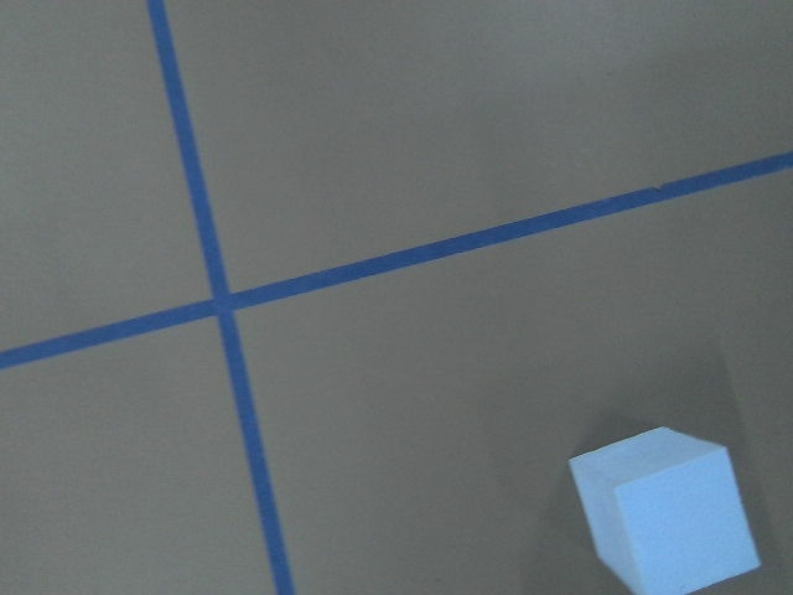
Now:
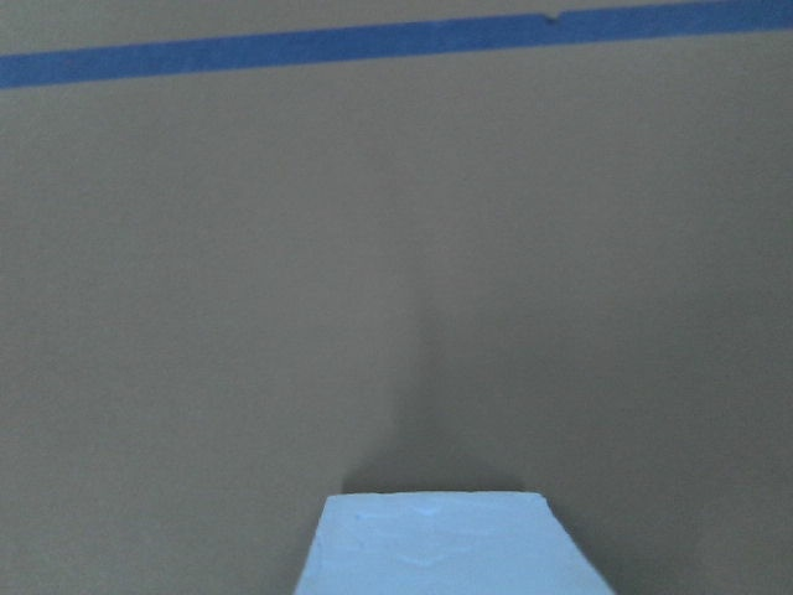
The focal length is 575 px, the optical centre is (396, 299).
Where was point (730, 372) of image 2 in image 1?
[774, 339]
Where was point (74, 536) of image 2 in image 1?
[479, 484]
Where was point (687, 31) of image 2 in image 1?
[722, 181]
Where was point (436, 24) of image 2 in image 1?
[605, 197]
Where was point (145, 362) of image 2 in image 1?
[497, 389]
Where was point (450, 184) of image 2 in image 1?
[627, 273]
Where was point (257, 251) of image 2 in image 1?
[541, 323]
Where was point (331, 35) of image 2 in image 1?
[556, 211]
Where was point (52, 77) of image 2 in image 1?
[422, 255]
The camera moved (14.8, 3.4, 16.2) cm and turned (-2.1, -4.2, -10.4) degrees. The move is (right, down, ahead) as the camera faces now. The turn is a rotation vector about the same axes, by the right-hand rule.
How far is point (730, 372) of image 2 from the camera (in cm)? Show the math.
Same point in image 1: (774, 339)
Lens distortion: small
With the camera's turn undone = (774, 339) rotated by (2.1, 4.2, 10.4) degrees = (823, 394)
Disparity in x = 823 − 730 = 93 px
Pixels from centre = 823 − 396 = 427 px
Depth = (focal length × move right − pixels from centre × move ahead) ÷ disparity = (575 × 14.8 − 427 × 16.2) ÷ 93 = (8510 − 6917.4) ÷ 93 = 1592.6 ÷ 93 = 17.1 cm
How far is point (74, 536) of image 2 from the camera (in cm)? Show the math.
Same point in image 1: (479, 484)
Lens distortion: small
With the camera's turn undone = (479, 484) rotated by (2.1, 4.2, 10.4) degrees = (488, 479)
Disparity in x = 488 − 74 = 414 px
Pixels from centre = 488 − 396 = 92 px
Depth = (focal length × move right − pixels from centre × move ahead) ÷ disparity = (575 × 14.8 − 92 × 16.2) ÷ 414 = (8510 − 1490.4) ÷ 414 = 7019.6 ÷ 414 = 17.0 cm
